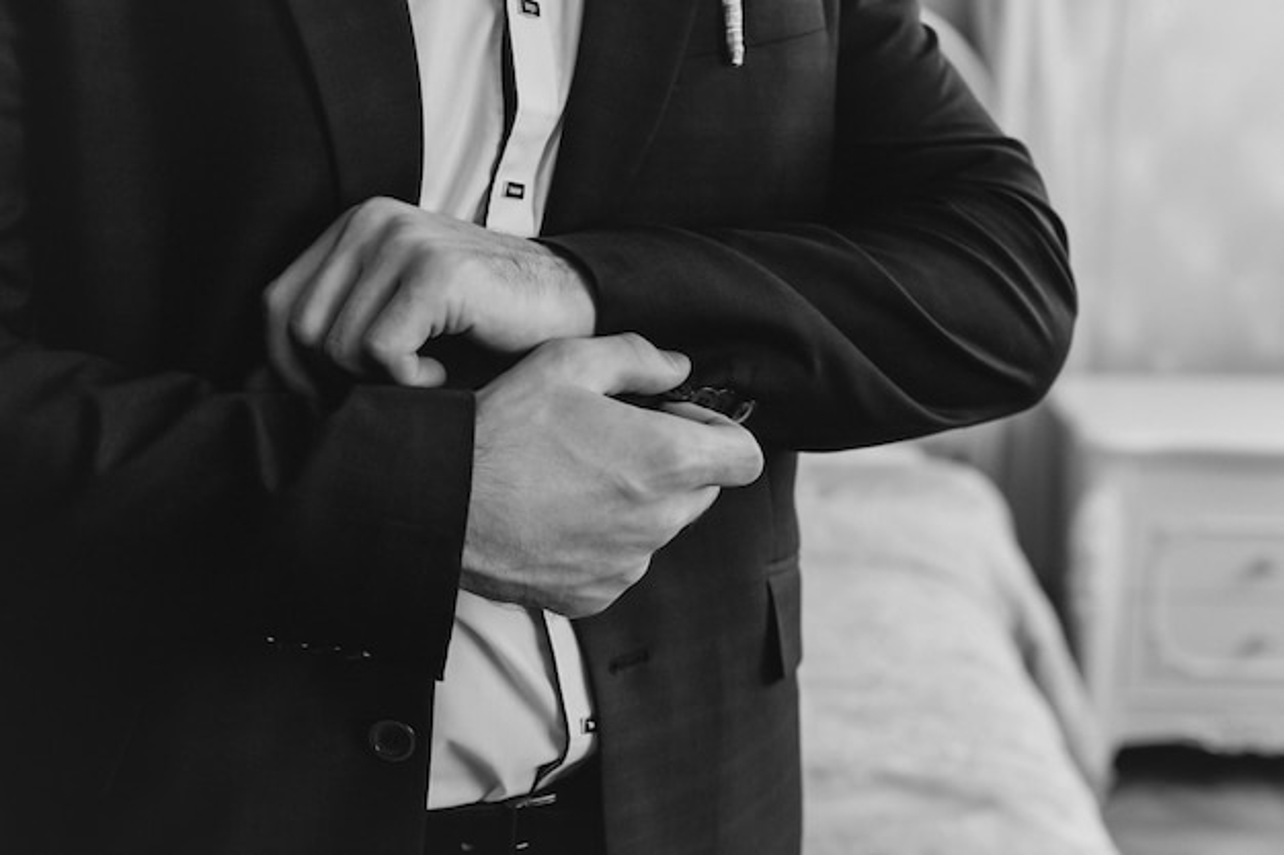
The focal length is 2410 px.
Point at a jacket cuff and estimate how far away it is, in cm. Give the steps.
Pixel: (380, 525)
Edges: (353, 653), (409, 390)
Span in pixels = sqrt((409 - 353)**2 + (653 - 390)**2) = 269 px
True span ~ 11.8 cm
Depth = focal length * true span / span in pixels = 2410 * 11.8 / 269 = 105.7 cm
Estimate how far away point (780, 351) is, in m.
1.167
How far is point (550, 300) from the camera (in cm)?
111.4
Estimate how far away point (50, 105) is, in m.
1.110
